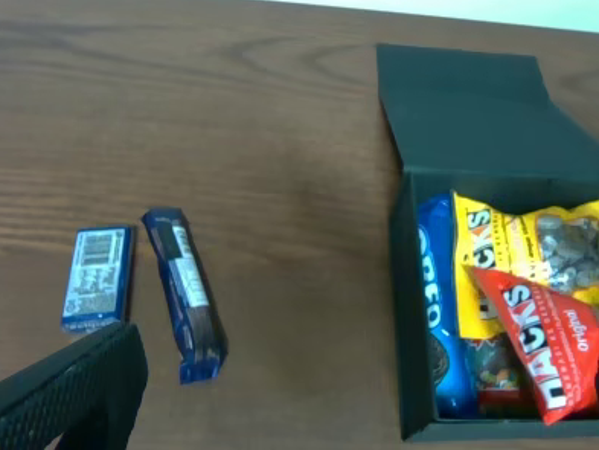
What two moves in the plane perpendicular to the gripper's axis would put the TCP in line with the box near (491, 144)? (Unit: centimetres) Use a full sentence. To line the gripper up with the box near (491, 144) in its own frame, it should move 11.1cm right and 9.8cm down.
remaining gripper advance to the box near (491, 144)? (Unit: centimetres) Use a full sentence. Only counting the approach direction, the box near (491, 144) is forward of the fingertip plane by 34.3cm.
